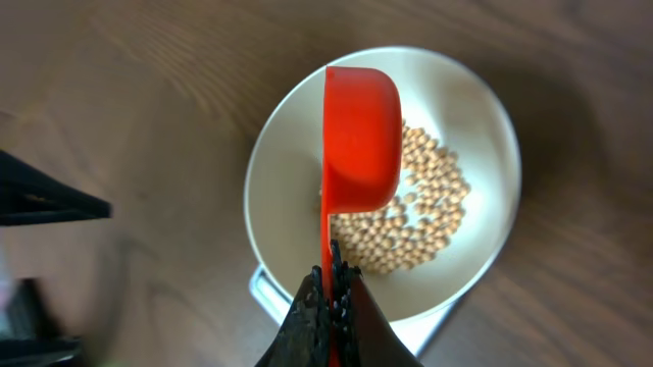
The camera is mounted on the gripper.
* **the spot at pixel <166, 336> depth from viewpoint:** 36.8 cm
* **lens-to-spot at pixel <109, 155> distance:** 51.1 cm
* **the spot at pixel <267, 194> distance from the spot at pixel <59, 231>:** 48.1 cm
